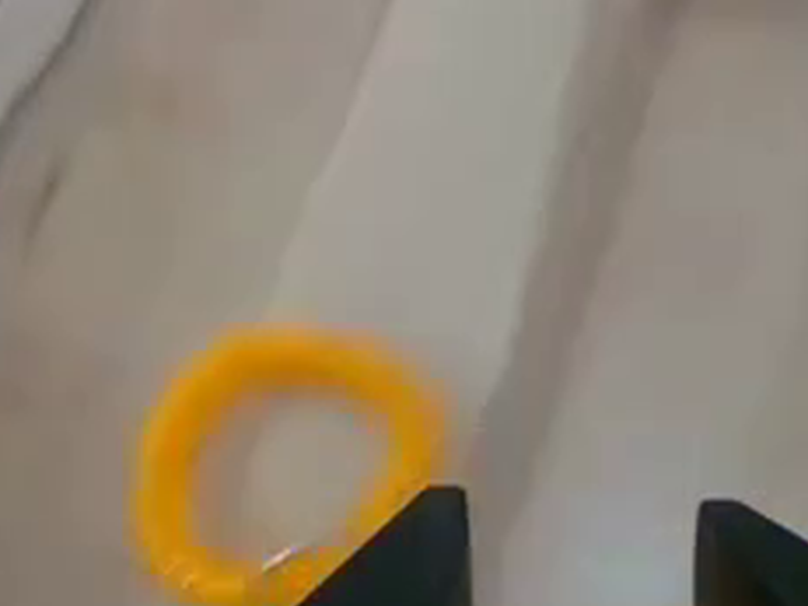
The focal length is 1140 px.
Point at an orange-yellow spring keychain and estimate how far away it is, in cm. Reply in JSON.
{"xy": [271, 359], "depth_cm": 20.5}
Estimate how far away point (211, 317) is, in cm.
20.6
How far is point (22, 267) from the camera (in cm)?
20.3
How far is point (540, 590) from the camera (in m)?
0.20
